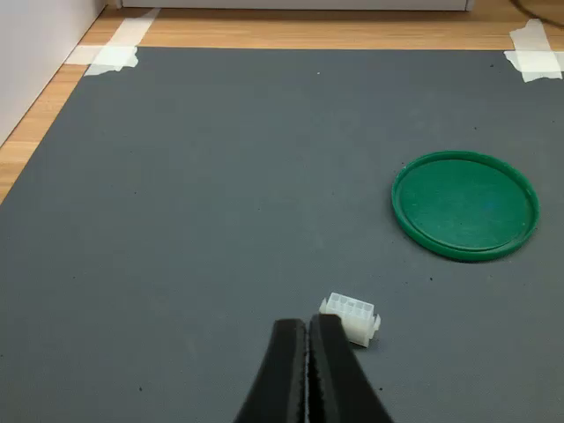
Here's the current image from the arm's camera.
**Camera distance of the spot at pixel (505,13)? (in cm)**
48.4 centimeters

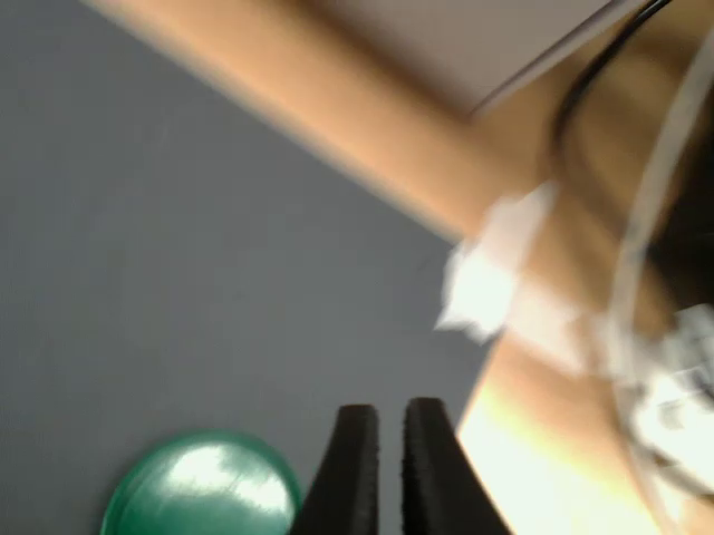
**Camera distance of the spot at pixel (435,66)? (in cm)**
34.4 centimeters

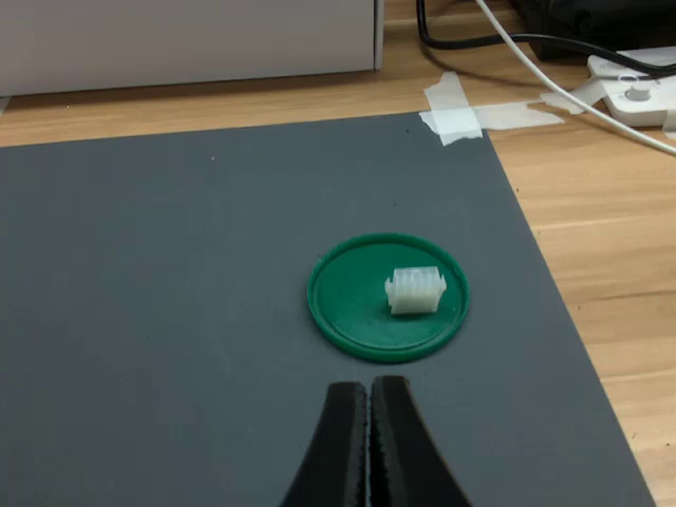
**Camera distance of the spot at pixel (75,49)? (in cm)**
49.1 centimeters

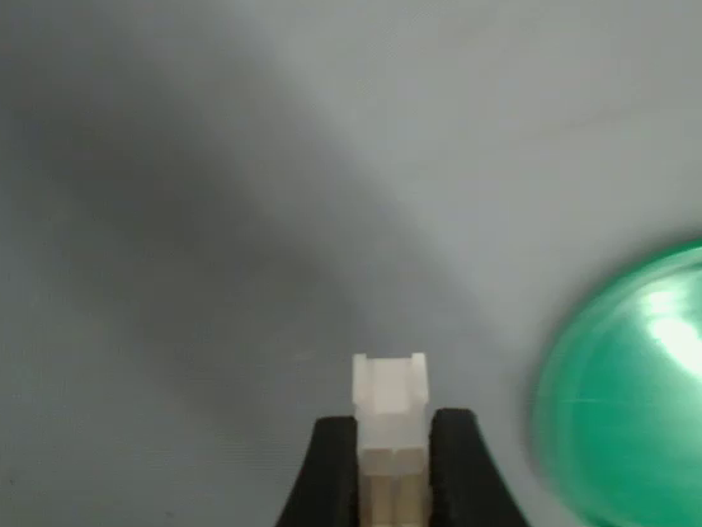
**Camera distance of the spot at pixel (38,177)? (in cm)**
18.4 centimeters

